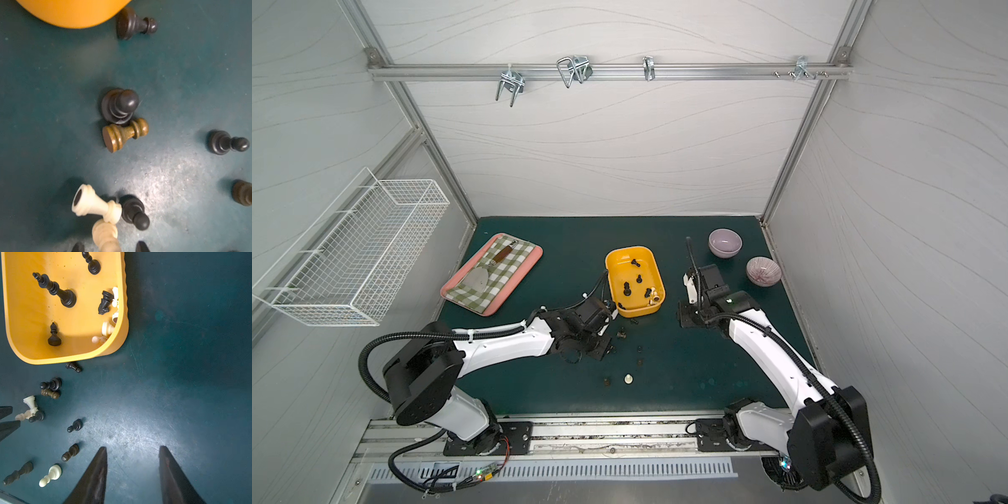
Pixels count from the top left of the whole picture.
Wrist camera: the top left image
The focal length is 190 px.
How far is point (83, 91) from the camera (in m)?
0.12
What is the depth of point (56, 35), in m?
0.11
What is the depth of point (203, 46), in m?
0.12
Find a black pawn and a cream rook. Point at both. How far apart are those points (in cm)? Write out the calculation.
Black pawn: pixel (134, 213), depth ≈ 11.2 cm
Cream rook: pixel (94, 203), depth ≈ 10.7 cm
Offset across the image ≈ 2.5 cm
Depth offset = 11.2 − 10.7 = 0.5 cm
Straight-line distance = √(offset across the image² + depth offset²) = √(2.5² + 0.5²) = 2.5 cm
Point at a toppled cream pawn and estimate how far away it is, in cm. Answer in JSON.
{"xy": [106, 243], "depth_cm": 10.2}
